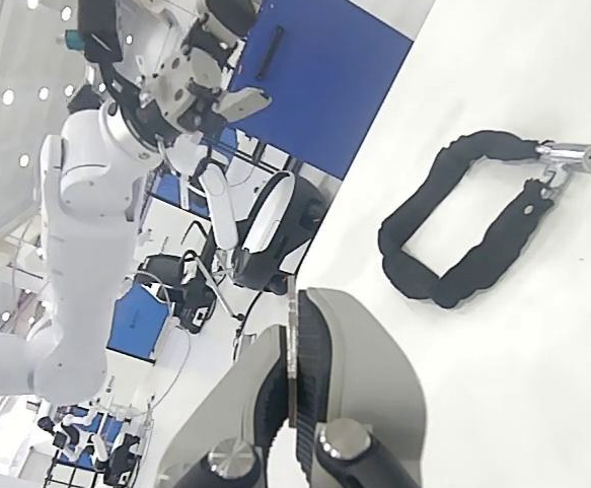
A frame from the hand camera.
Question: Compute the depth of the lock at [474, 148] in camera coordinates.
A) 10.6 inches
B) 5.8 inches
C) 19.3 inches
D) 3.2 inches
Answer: C

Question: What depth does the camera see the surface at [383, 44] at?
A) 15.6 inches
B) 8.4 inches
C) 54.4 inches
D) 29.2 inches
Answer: C

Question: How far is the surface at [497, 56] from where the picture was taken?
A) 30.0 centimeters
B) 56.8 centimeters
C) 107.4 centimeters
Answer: B

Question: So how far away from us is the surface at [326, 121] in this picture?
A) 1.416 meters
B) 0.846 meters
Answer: A

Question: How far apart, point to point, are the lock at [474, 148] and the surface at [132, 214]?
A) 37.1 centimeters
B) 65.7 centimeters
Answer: A

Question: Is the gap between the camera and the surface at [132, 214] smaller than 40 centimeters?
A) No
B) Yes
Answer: A

